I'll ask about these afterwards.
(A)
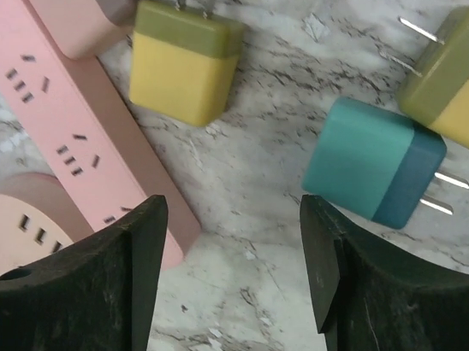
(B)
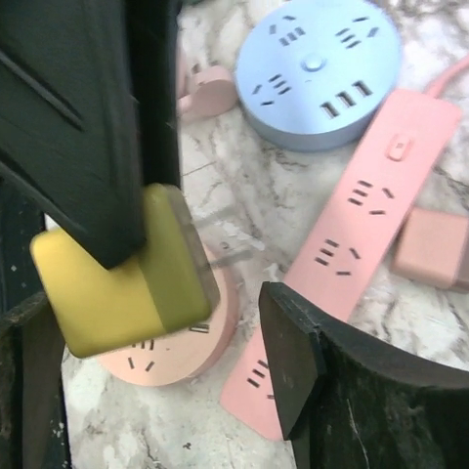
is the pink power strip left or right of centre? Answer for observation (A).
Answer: left
